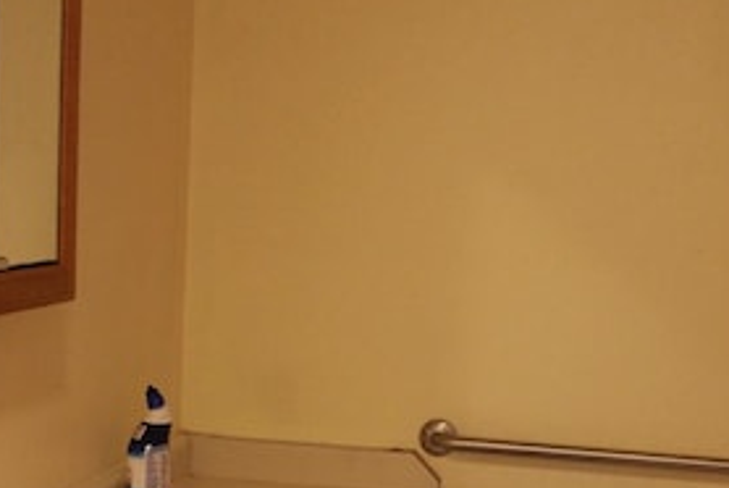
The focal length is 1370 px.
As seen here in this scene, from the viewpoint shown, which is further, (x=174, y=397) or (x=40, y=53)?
(x=174, y=397)

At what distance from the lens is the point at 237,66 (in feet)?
8.65

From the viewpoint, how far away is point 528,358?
2559mm

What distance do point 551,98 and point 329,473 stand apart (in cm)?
82

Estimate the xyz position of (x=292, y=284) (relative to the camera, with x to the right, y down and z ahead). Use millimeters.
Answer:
(-138, 79, 2634)

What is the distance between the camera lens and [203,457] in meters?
2.67

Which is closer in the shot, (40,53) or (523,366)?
(40,53)

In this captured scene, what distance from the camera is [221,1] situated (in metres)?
2.64

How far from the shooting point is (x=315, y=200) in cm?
262

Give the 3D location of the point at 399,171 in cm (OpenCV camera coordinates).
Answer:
(7, -13, 259)

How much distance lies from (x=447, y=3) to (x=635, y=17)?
345 mm

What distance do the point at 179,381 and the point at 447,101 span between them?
2.45 ft

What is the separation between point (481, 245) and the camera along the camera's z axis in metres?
2.57

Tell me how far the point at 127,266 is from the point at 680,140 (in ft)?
3.35

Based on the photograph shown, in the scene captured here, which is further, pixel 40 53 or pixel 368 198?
pixel 368 198

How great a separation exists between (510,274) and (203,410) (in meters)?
0.66

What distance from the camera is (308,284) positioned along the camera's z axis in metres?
2.63

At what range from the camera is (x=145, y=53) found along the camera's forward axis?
2.40m

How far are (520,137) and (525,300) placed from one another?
0.99ft

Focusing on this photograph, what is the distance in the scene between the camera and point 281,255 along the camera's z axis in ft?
8.64

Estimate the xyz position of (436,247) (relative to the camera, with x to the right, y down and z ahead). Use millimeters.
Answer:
(136, 8, 2583)
